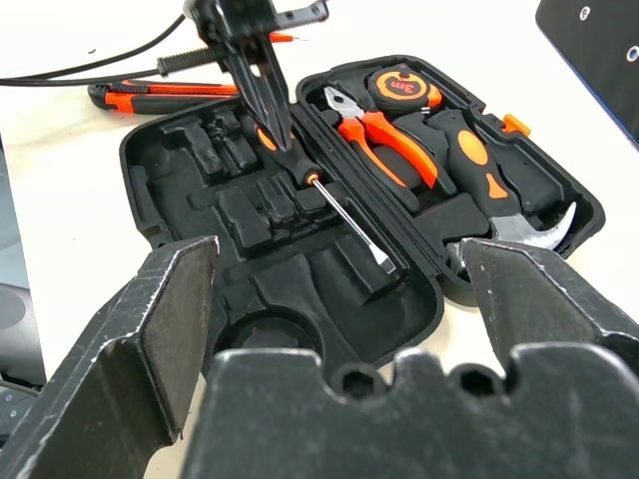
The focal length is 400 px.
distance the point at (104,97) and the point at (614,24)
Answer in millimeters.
449

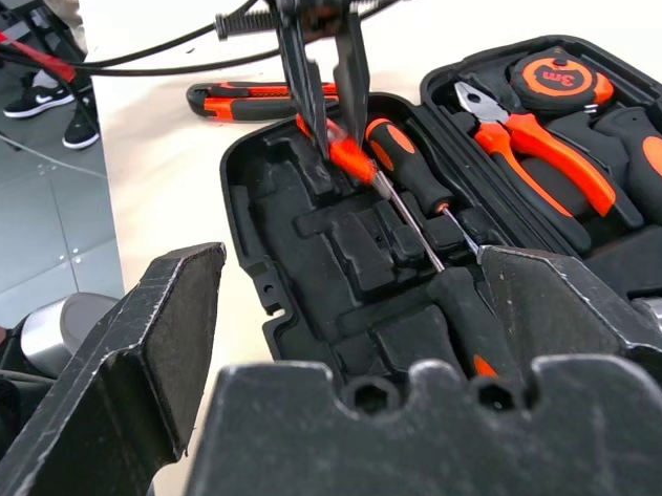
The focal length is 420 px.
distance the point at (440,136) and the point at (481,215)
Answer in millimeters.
62

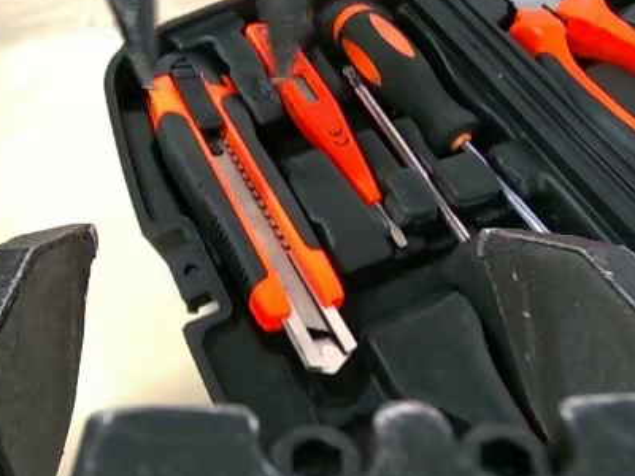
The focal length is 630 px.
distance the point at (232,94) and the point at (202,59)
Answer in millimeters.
28

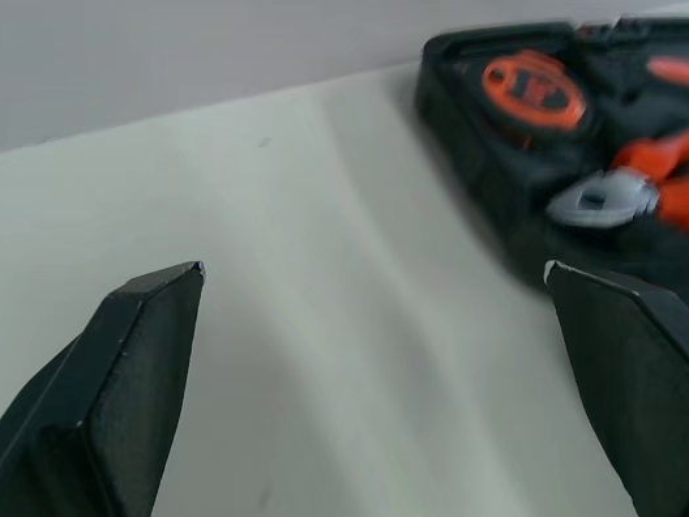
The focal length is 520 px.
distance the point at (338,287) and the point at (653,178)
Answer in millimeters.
127

